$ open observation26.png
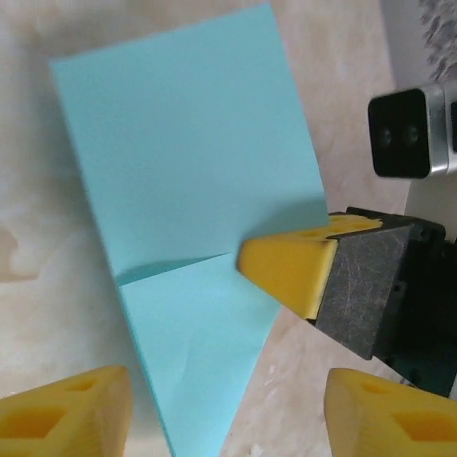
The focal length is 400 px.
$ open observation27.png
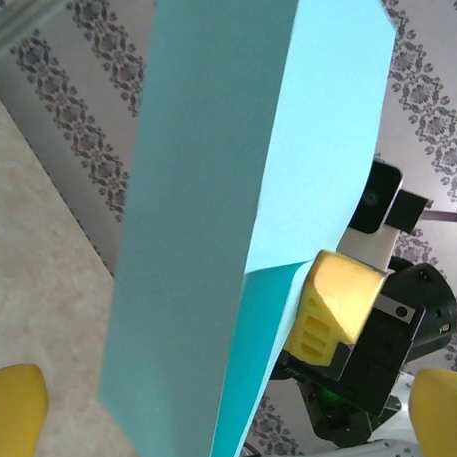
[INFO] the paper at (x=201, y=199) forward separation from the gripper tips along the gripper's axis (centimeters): 4
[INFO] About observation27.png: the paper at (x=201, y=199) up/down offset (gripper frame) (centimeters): up by 3
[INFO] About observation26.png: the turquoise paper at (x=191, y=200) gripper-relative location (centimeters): left by 2 / up by 2 / forward by 9
